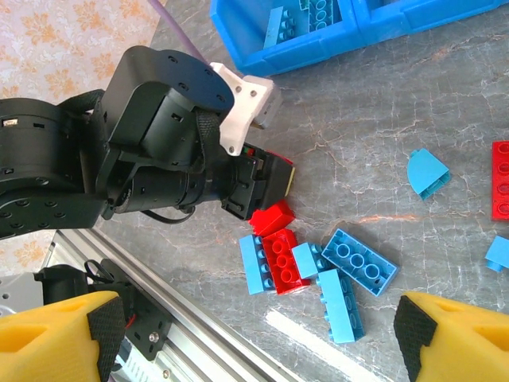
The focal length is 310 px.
The blue bin at x=241, y=20 is the target. How far do I shift sideways and vertically to align?
0.021 m to the left, 0.092 m up
Where does the light blue lego at x=428, y=174 sit laterally compared with the fingertips?
0.145 m to the right
The gripper needs to line up with the blue brick at x=257, y=270; what side-to-side move does that take?
0.001 m to the left
Let me know the depth of the blue bin at x=241, y=20.
Approximately 0.385 m
